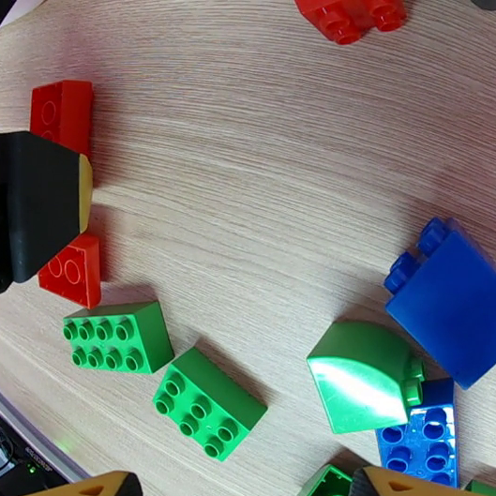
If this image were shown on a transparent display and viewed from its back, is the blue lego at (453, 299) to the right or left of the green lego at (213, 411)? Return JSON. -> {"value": "left"}
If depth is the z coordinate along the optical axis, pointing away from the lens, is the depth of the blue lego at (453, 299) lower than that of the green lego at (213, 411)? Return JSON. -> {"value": "yes"}
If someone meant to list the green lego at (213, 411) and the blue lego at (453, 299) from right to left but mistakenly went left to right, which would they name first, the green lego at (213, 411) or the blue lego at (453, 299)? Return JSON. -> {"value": "the green lego"}
